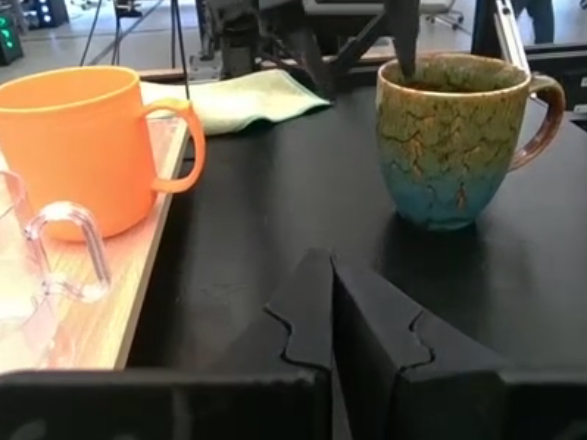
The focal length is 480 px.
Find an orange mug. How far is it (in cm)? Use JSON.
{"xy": [68, 114], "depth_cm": 24.3}
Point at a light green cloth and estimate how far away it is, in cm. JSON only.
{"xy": [261, 96], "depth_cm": 59.2}
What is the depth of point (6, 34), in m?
3.64
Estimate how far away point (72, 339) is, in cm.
22.5
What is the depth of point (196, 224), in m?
0.38
